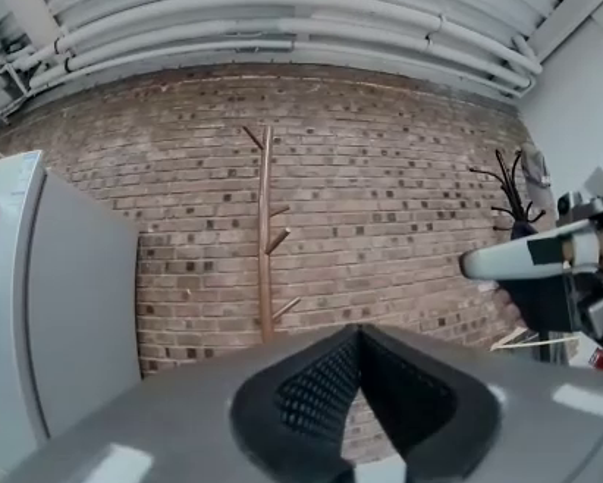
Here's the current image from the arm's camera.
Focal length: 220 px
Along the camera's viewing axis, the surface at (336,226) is 96 centimetres out.
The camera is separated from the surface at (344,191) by 99 centimetres.
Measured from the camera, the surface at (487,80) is 100 centimetres away.
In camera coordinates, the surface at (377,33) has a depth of 87 centimetres.
